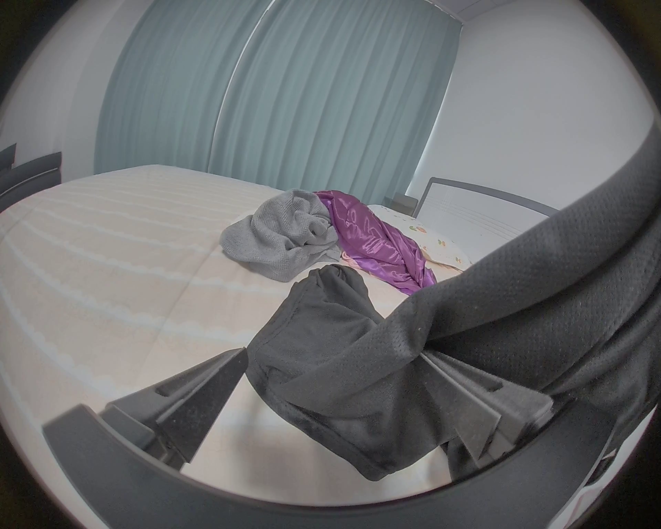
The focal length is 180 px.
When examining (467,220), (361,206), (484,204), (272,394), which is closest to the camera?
(272,394)

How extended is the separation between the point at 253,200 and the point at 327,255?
1.469 ft

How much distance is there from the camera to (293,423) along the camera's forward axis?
0.106 metres

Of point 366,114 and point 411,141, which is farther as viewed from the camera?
point 411,141

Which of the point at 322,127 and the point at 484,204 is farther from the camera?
the point at 322,127

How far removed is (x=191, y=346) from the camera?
0.127 metres

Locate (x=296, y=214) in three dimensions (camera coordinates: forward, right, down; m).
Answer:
(0.279, -0.053, -0.080)

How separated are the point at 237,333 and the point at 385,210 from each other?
3.346 ft

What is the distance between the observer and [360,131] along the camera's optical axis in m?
1.209

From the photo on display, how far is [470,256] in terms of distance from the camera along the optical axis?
76.0 cm

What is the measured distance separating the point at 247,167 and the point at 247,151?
0.134 m

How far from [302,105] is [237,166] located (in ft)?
2.281

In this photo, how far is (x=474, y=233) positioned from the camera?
0.759 m

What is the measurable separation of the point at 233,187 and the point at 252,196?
0.191 meters

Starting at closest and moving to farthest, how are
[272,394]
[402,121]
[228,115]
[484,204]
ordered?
[272,394]
[484,204]
[228,115]
[402,121]

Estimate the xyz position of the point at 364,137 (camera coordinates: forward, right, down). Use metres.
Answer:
(1.234, 0.277, -1.019)

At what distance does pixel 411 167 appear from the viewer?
1.405 meters

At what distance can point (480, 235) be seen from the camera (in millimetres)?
728

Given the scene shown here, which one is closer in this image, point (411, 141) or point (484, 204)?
point (484, 204)

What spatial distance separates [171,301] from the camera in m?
0.154

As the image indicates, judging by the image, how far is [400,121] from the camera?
47.12 inches

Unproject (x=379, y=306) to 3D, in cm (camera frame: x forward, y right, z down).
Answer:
(28.8, 8.4, 7.0)

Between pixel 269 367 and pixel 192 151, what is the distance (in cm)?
175.1
